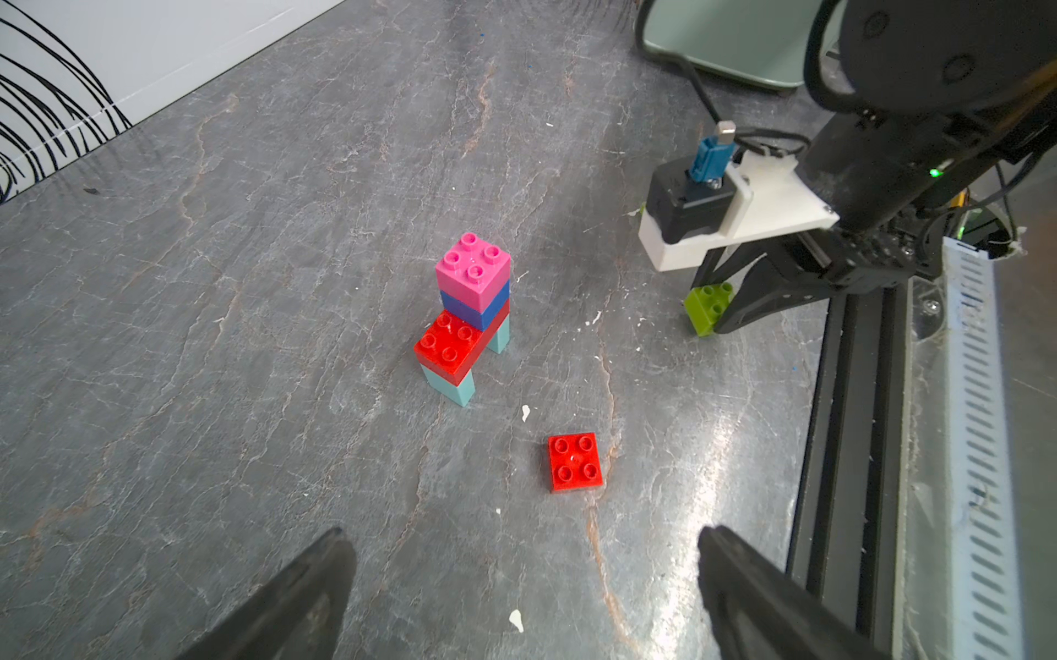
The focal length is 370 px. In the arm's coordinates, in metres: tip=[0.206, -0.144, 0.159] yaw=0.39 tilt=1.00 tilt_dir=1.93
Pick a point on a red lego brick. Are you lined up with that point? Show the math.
Red lego brick: pixel (574, 450)
Going straight down, the gripper lands at: (516, 554)
Offset right in the image ≈ 0.037 m
Offset up in the image ≈ 0.055 m
Image right, in the arm's axes = (cos(yaw), sin(yaw)) = (cos(0.39), sin(0.39)) = (0.925, 0.380)
Image up, in the arm's axes = (-sin(yaw), cos(yaw)) = (-0.380, 0.925)
Move = offset right * image right + offset up * image up = 0.037 * (0.925, 0.380) + 0.055 * (-0.380, 0.925) = (0.013, 0.065) m
New position = tip + move = (0.206, -0.144) + (0.013, 0.065) = (0.219, -0.079) m
Distance to move = sqrt(0.013^2 + 0.065^2) = 0.066 m
Lined up (within 0.02 m)? 0.066 >= 0.02, so no
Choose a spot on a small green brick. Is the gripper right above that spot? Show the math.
Small green brick: pixel (706, 303)
Going straight down, the gripper lands at: (516, 554)
Offset right in the image ≈ 0.146 m
Offset up in the image ≈ 0.158 m
Image right, in the arm's axes = (cos(yaw), sin(yaw)) = (cos(0.39), sin(0.39)) = (0.925, 0.380)
Image up, in the arm's axes = (-sin(yaw), cos(yaw)) = (-0.380, 0.925)
Move = offset right * image right + offset up * image up = 0.146 * (0.925, 0.380) + 0.158 * (-0.380, 0.925) = (0.075, 0.202) m
New position = tip + move = (0.206, -0.144) + (0.075, 0.202) = (0.281, 0.058) m
Distance to move = sqrt(0.075^2 + 0.202^2) = 0.215 m
Lined up (within 0.02 m)? 0.215 >= 0.02, so no
